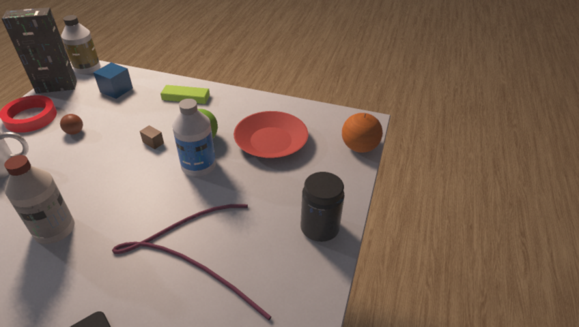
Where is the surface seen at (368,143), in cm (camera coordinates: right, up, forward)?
(15.1, 3.9, 81.7)

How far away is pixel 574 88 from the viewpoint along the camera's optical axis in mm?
2260

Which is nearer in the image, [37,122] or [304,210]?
[304,210]

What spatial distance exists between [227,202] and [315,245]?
0.178m

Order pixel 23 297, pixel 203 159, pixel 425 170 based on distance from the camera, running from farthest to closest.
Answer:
1. pixel 425 170
2. pixel 203 159
3. pixel 23 297

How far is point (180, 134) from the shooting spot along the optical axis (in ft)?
2.422

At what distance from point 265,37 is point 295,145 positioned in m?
1.924

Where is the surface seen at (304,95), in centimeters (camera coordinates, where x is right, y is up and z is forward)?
(7.8, 34.5, 216.9)

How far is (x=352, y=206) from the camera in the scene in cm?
75.6

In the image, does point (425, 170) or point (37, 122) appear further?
point (425, 170)

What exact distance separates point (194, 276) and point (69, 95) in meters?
0.604

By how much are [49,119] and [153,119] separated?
0.218 metres

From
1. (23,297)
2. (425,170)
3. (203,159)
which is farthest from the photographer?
(425,170)

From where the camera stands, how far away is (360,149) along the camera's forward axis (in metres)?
0.830

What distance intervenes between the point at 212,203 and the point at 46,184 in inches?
10.16

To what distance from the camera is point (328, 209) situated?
2.090 feet

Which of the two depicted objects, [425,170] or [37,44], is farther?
[425,170]

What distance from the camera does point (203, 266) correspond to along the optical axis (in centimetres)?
65.3

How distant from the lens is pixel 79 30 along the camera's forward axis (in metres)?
1.005

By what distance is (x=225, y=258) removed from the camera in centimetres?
67.1

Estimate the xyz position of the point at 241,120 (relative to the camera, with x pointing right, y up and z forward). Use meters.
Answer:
(-0.105, 0.095, 0.934)

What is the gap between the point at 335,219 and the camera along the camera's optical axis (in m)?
0.662

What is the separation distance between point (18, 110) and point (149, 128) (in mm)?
325
